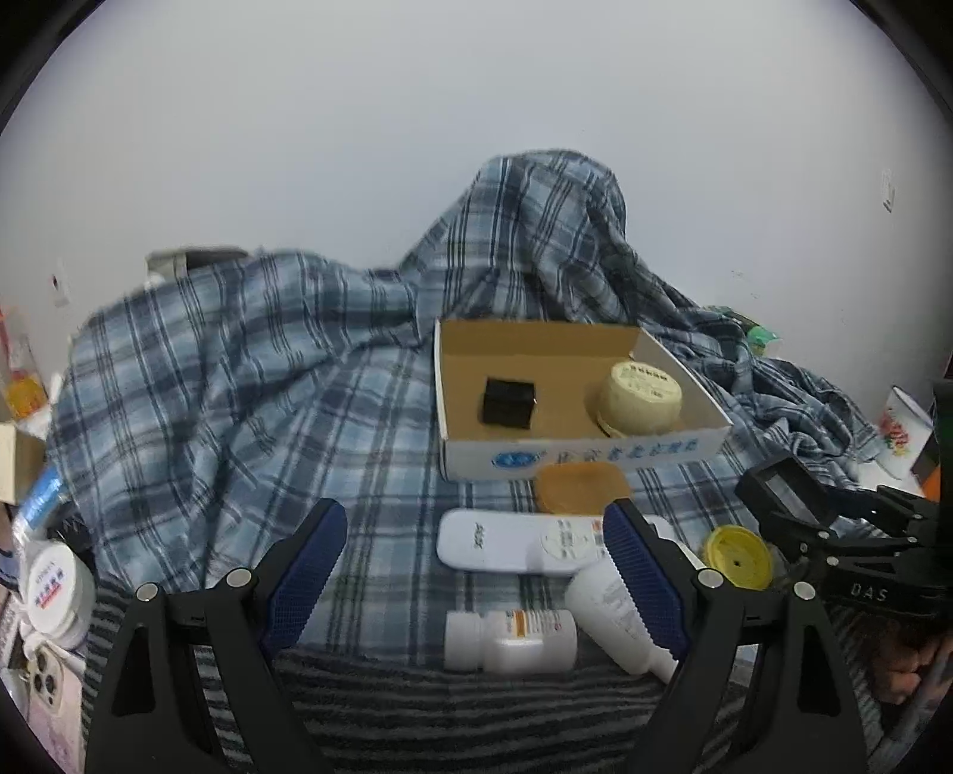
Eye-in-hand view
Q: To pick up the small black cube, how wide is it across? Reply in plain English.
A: Maybe 0.041 m.
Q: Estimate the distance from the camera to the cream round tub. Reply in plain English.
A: 0.262 m.
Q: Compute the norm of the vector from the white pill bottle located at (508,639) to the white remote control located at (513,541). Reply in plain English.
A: Approximately 0.065 m.
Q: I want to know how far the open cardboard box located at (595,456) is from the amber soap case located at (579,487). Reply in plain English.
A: Looks like 0.029 m.
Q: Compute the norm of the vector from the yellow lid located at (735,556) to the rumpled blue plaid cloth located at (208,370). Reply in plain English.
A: The distance is about 0.453 m.
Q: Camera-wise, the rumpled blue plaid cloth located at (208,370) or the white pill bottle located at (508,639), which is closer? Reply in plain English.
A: The closer one is the white pill bottle.
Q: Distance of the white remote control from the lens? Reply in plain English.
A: It's roughly 0.192 m from the lens.
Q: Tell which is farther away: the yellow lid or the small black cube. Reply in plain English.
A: The small black cube, by depth.
